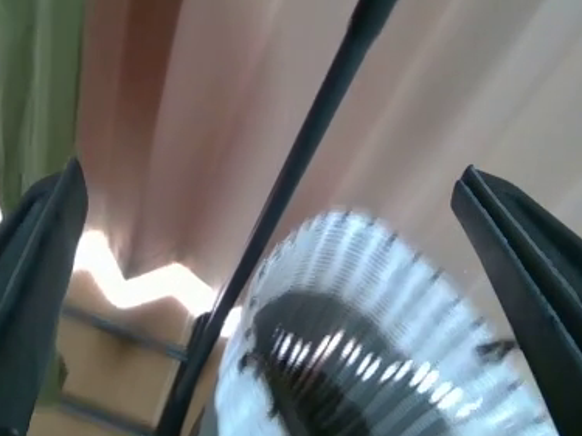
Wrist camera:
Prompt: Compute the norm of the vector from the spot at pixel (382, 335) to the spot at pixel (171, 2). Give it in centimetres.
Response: They're about 54.5 centimetres apart.

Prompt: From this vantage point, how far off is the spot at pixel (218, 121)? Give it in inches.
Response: 29.8 inches.

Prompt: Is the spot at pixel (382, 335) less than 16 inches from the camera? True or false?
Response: false

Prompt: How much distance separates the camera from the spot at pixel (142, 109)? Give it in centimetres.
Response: It's about 73.5 centimetres away.

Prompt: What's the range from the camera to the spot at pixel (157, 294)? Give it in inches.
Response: That's 37.9 inches.

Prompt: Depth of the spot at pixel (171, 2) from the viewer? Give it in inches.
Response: Looks like 24.3 inches.

